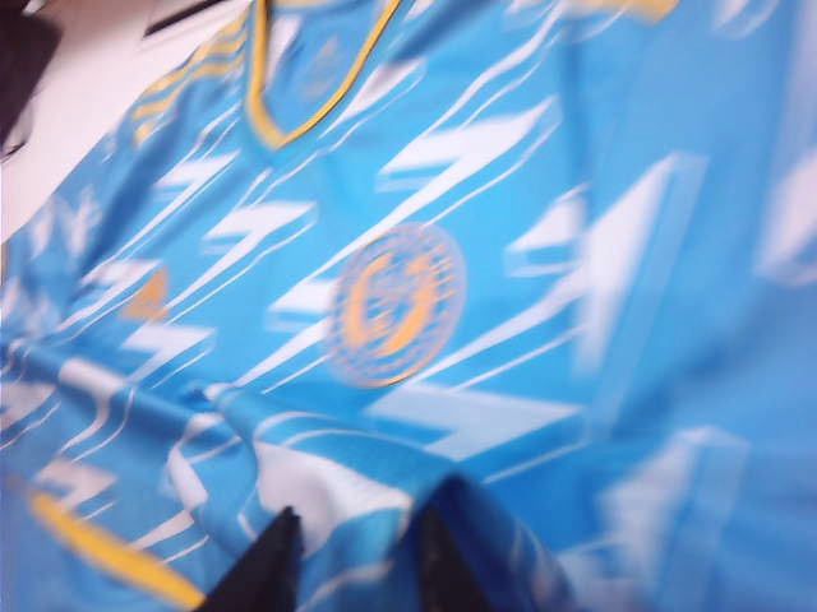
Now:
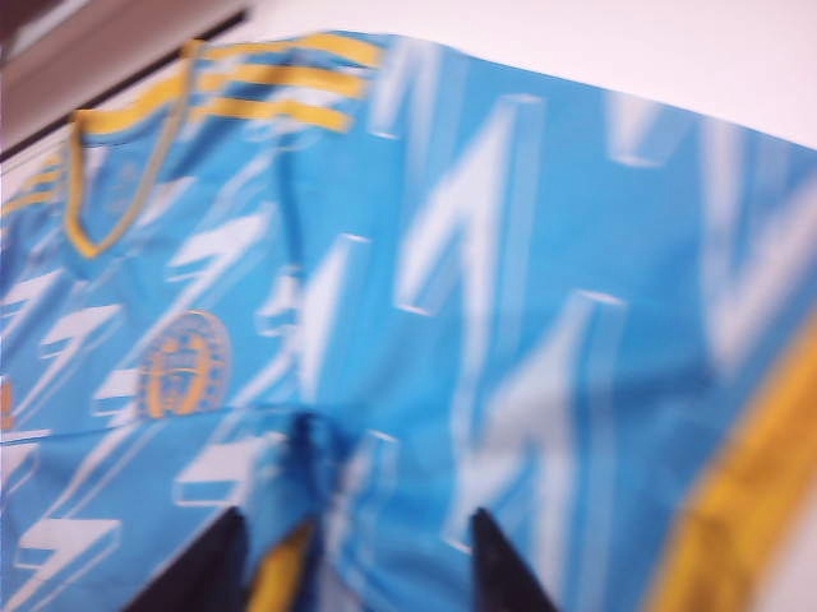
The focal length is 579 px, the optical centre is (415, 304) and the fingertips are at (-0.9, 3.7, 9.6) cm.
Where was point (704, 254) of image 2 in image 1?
out of view
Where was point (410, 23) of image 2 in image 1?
out of view
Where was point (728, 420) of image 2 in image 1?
out of view
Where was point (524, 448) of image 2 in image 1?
out of view
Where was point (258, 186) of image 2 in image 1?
[524, 82]
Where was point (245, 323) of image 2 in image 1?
[493, 253]
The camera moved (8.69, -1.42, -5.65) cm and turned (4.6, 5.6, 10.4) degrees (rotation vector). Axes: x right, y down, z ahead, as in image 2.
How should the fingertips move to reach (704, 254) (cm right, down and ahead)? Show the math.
Match in image 1: out of view, so can't triangulate
Depth by eye: about 18.5 cm
Right of the camera = (x - centre x) * depth / focal length = (704 - 415) * 18.5 / 579 = 9.2 cm
Down from the camera = (y - centre y) * depth / focal length = (254 - 304) * 18.5 / 579 = -1.6 cm
Offset = (right, down, depth) - fingertips = (9.2, -1.6, 18.5) - (-0.9, 3.7, 9.6) = (10.1, -5.3, 8.9) cm
Between the fingers? no
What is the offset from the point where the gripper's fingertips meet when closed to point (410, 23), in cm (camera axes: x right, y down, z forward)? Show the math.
Match in image 1: out of view, so can't triangulate
Depth by eye: about 28.2 cm
Right of the camera = (x - centre x) * depth / focal length = (410 - 415) * 28.2 / 579 = -0.2 cm
Down from the camera = (y - centre y) * depth / focal length = (23 - 304) * 28.2 / 579 = -13.7 cm
Offset = (right, down, depth) - fingertips = (-0.2, -13.7, 28.2) - (-0.9, 3.7, 9.6) = (0.7, -17.4, 18.6) cm
Between the fingers? no
